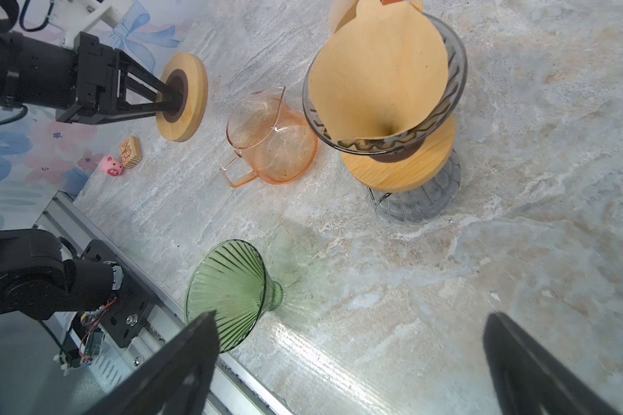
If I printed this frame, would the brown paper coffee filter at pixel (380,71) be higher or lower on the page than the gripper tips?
higher
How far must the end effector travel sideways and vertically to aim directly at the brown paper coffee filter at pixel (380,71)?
right: 0.025 m and up: 0.050 m
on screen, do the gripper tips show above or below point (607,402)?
above
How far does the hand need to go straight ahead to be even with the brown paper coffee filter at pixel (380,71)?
0.170 m
